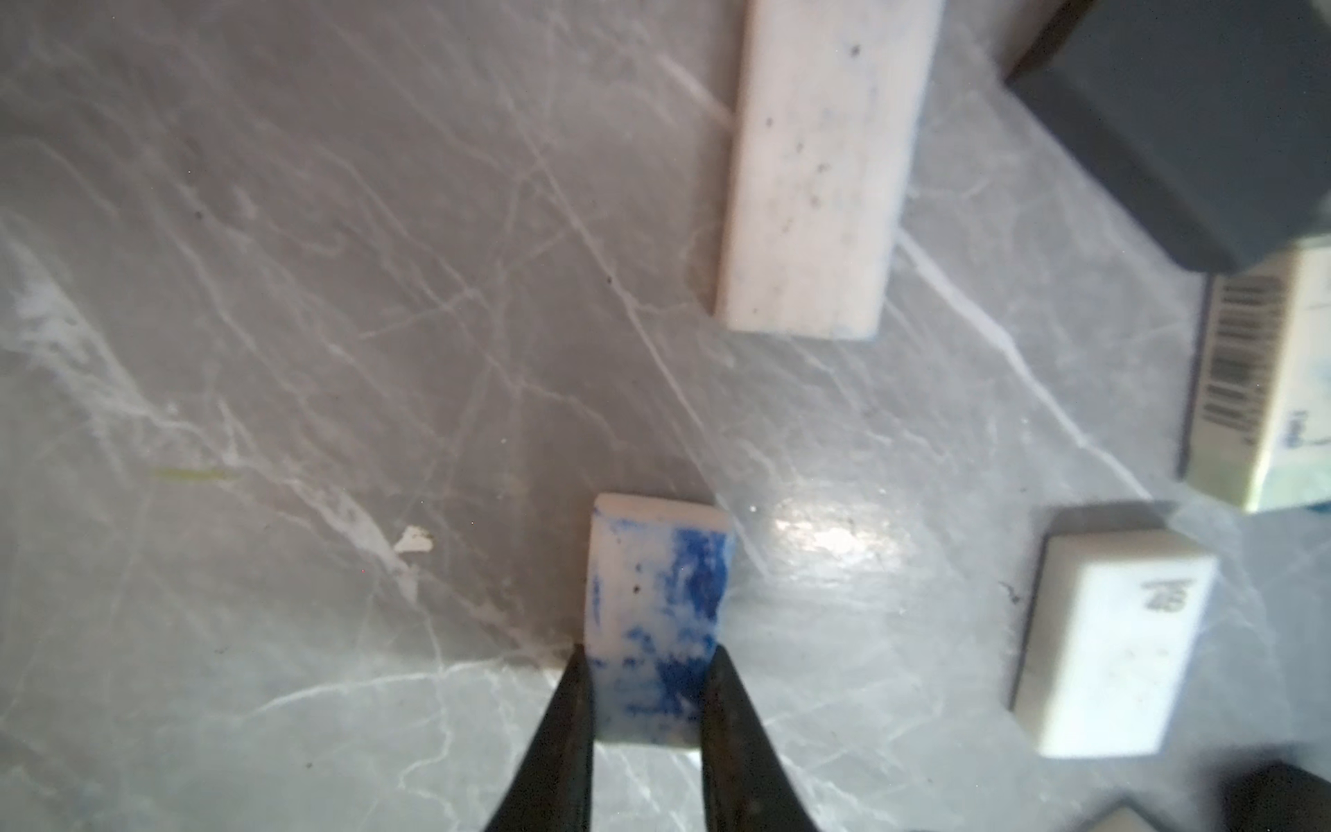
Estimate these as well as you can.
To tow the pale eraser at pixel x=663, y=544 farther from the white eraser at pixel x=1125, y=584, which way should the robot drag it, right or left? left
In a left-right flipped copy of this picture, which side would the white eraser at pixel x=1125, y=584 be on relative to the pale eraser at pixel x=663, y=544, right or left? left
